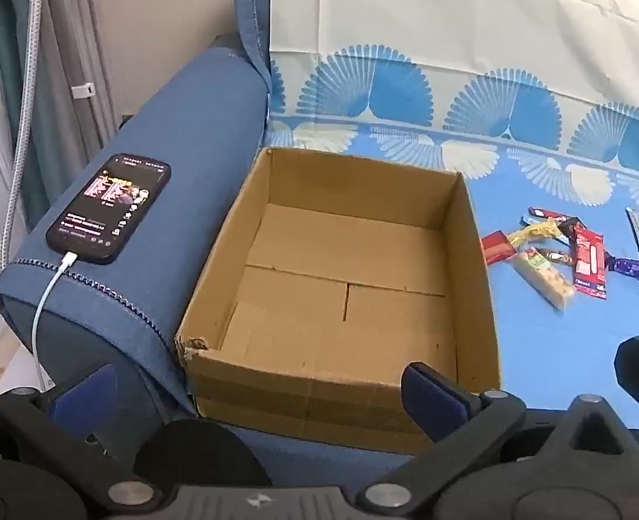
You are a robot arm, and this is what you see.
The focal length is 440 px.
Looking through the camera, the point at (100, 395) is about 0.112 meters away.
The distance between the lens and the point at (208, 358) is 0.345 meters.
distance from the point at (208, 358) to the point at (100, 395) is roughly 0.238 meters
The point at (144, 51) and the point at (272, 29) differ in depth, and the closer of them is the point at (272, 29).
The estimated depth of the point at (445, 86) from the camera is 0.783 meters.
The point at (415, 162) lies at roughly 0.805 meters from the camera.
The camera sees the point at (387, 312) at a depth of 0.513 meters.
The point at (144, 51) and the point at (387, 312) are 0.918 meters apart.
